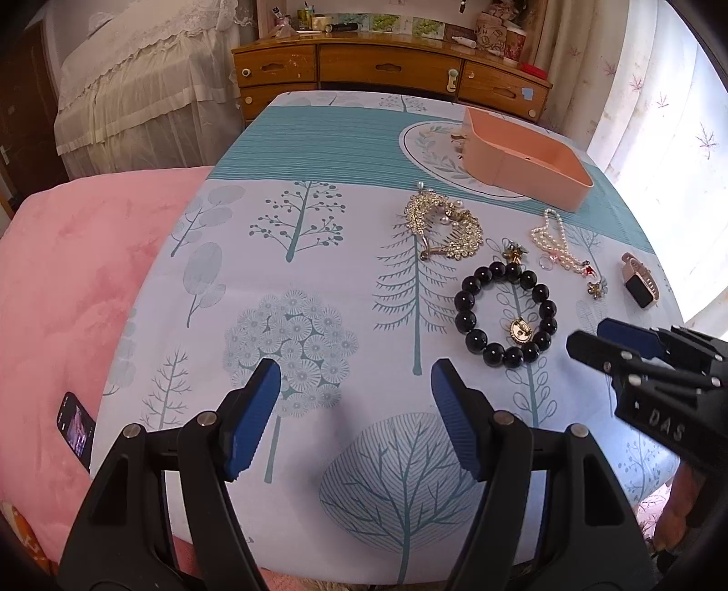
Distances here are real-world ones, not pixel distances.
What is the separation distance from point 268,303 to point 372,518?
0.16 meters

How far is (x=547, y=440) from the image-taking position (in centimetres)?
6.3

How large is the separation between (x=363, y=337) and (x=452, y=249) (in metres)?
0.10

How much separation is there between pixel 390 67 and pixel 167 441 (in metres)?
1.04

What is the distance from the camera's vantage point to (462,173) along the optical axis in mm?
289

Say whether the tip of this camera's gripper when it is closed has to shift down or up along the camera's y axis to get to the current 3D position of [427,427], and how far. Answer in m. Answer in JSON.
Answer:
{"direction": "down", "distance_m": 0.049}

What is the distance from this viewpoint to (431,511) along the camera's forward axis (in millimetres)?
117

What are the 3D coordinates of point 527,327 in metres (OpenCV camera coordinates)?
(0.126, 0.031, 0.177)

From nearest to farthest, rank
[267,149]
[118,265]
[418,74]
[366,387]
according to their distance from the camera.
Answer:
[366,387]
[267,149]
[118,265]
[418,74]

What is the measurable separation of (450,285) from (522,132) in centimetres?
30.0

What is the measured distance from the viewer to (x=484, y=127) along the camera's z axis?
32.7cm

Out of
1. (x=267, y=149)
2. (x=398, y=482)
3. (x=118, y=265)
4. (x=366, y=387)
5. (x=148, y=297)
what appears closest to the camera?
(x=398, y=482)

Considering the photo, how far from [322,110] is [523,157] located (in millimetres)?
321

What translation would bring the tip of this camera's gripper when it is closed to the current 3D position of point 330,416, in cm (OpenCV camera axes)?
(-1.5, 4.2, 2.0)

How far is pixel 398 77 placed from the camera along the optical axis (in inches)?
29.68

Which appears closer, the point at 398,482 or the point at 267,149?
the point at 398,482

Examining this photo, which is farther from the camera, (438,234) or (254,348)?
(438,234)

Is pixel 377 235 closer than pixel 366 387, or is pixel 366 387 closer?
pixel 366 387

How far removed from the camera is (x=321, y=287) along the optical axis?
0.656 feet

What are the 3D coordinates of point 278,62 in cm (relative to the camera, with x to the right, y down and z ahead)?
(-28.0, -79.3, 73.6)

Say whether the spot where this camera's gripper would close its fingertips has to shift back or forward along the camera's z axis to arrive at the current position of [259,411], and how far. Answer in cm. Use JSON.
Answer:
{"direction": "back", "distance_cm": 4.2}

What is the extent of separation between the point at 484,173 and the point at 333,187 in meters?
0.17

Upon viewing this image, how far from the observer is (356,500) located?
12.3cm

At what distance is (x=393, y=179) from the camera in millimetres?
274

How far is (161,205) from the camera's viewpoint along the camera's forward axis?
1.454 ft

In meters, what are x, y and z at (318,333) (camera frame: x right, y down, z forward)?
(-0.025, 0.031, 0.180)

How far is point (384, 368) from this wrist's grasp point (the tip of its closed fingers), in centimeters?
4.5
